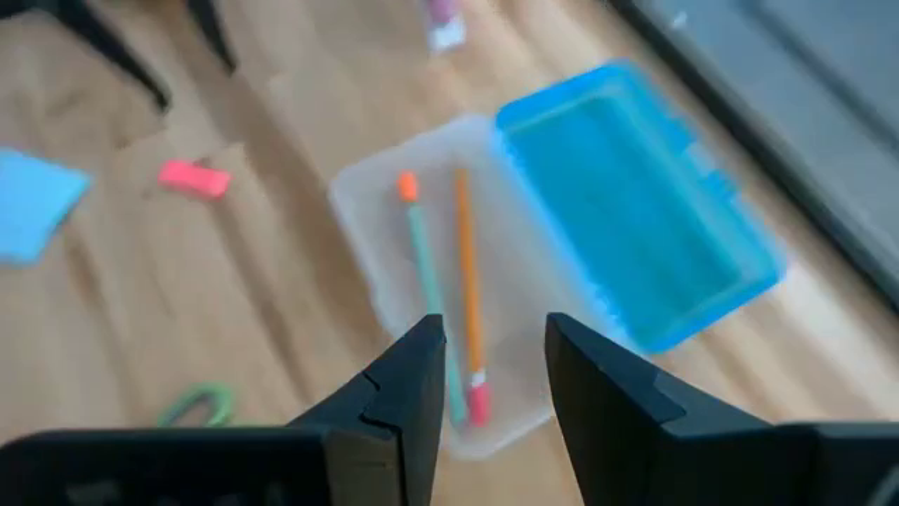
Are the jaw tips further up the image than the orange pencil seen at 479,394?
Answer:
Yes.
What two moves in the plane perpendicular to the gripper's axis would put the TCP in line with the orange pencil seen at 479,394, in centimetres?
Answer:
Go 0.4 cm to the right and 14.4 cm down.
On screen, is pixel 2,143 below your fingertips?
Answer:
No.
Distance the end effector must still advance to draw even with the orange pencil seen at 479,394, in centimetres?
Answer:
About 16.6 cm along the axis.
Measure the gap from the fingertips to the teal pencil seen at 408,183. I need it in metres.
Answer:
It measures 0.268 m.
